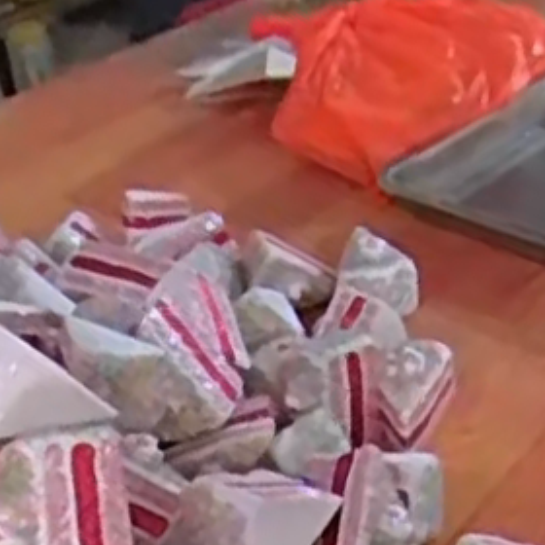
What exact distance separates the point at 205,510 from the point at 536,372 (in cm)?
35.5

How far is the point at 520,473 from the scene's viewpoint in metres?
0.818

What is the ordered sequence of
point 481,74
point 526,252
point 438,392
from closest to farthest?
point 438,392
point 526,252
point 481,74

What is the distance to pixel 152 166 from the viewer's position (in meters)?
1.301

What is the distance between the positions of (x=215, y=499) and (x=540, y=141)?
691mm

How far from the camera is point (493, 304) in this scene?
1.012 m

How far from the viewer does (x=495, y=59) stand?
1248mm

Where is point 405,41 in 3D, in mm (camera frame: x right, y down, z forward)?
(144, -250, 1266)

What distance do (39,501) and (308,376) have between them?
279mm

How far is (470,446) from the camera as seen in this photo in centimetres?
84.6

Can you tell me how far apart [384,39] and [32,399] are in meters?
0.775

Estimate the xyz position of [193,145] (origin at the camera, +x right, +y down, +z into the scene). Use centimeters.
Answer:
(-8.4, -13.8, 128.3)

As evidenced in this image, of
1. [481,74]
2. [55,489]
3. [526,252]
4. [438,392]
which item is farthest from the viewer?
[481,74]

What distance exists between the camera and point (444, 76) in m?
1.206

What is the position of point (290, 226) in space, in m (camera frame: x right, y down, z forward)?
(0.019, -0.045, 1.159)

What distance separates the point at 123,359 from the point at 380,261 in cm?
30.4

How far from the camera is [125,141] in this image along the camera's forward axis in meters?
1.328

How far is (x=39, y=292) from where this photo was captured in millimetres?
863

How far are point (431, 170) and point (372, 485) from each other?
1.616ft

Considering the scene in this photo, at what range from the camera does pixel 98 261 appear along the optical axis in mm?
930

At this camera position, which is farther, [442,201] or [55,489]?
[442,201]
